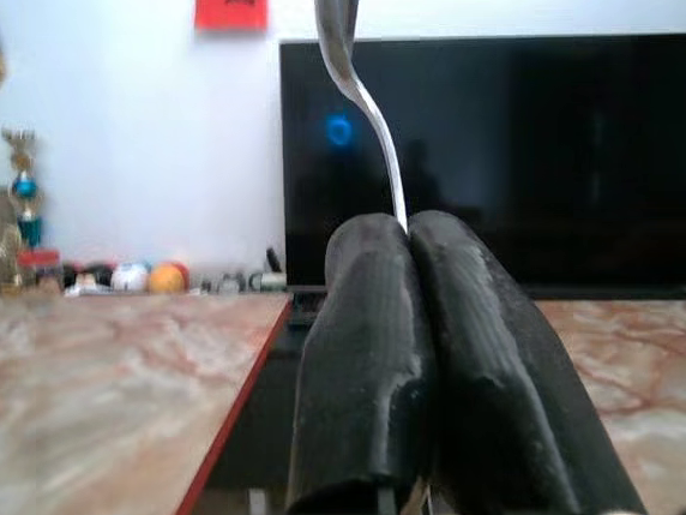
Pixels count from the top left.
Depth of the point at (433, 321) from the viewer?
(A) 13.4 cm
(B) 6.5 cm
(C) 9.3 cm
(B) 6.5 cm
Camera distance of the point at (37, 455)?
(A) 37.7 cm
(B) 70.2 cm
(A) 37.7 cm
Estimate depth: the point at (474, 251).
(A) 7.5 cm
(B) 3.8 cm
(A) 7.5 cm
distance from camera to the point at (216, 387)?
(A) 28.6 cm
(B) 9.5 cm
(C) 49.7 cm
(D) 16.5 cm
(C) 49.7 cm
